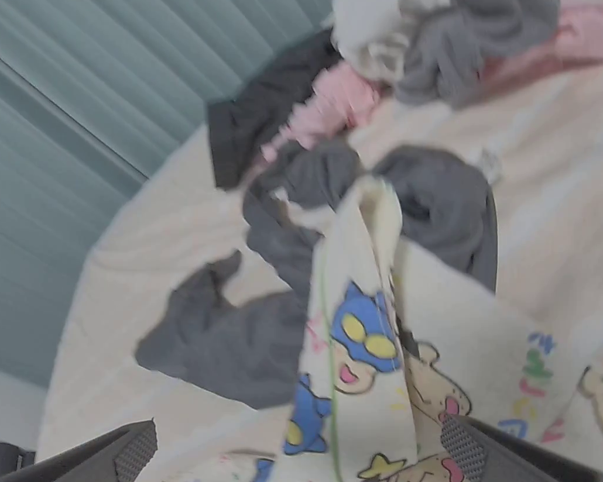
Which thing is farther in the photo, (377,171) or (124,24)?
(124,24)

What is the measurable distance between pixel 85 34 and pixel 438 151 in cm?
134.3

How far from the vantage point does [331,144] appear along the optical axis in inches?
10.12

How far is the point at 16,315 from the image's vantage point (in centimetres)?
123.6

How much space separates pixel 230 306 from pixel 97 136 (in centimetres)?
120.3

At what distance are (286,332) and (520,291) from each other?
0.451 feet

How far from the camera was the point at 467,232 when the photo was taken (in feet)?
0.473

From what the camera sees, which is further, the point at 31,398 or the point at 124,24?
the point at 31,398

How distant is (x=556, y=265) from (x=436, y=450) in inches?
4.60

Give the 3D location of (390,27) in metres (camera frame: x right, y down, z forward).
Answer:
(0.086, -0.207, 0.257)

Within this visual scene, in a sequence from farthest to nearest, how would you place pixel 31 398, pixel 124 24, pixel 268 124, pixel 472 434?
pixel 31 398 > pixel 124 24 > pixel 268 124 > pixel 472 434

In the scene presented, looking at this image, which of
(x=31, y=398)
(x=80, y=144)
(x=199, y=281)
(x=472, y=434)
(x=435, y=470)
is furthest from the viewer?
(x=31, y=398)

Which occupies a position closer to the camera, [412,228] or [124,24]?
[412,228]

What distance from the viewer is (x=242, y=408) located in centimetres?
20.3

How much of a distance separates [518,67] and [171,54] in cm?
121.8

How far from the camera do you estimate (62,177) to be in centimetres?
107.5

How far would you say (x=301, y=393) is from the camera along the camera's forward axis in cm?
14.5

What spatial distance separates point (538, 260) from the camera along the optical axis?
0.476 feet

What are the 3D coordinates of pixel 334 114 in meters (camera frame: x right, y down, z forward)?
(0.036, -0.137, 0.319)

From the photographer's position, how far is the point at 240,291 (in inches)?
11.03

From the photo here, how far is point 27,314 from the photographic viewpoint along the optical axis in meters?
1.265

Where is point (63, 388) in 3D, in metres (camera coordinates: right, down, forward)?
(-0.501, 0.299, 0.481)

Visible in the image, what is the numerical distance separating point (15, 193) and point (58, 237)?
0.937 ft
